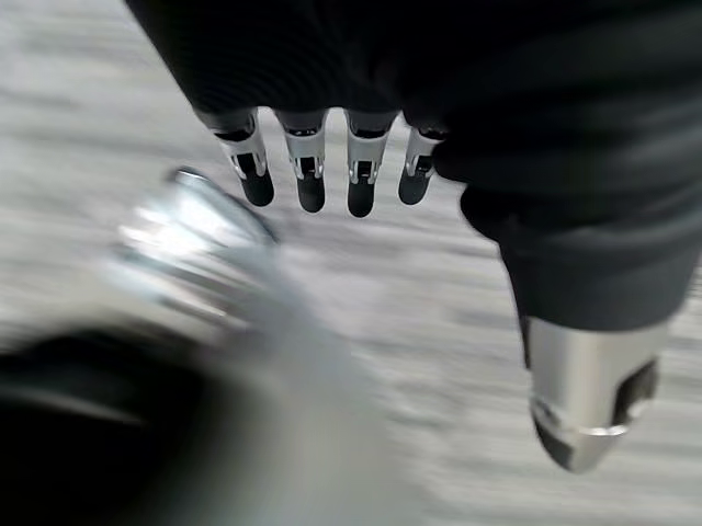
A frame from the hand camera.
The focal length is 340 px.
camera to the point at (425, 101) distance pls
1: 90 mm 2: 60 mm
2: 60 mm
How far is the point at (557, 316) from where the picture was taken?
1: 42 mm 2: 69 mm
2: 69 mm
Report the depth value at the point at (591, 179).
1: 79 mm 2: 32 mm 3: 51 mm 4: 122 mm
3: 51 mm
Does the point at (312, 192) appear deeper in the image than the point at (234, 156)?
1: Yes 2: No
1: Yes
Estimate the true distance between the point at (234, 156) and the point at (591, 179).
1: 216 mm 2: 80 mm 3: 131 mm 4: 48 mm
3: 131 mm
Estimate how far from the lens the point at (553, 425) is.
1: 42 mm 2: 87 mm
2: 87 mm
Find the distance between the point at (610, 424) and the camera.
1: 37 mm 2: 79 mm 3: 54 mm 4: 115 mm
2: 79 mm
what is distance between the point at (553, 425) and the point at (312, 192)
1: 159 mm 2: 501 mm 3: 282 mm
1: 159 mm
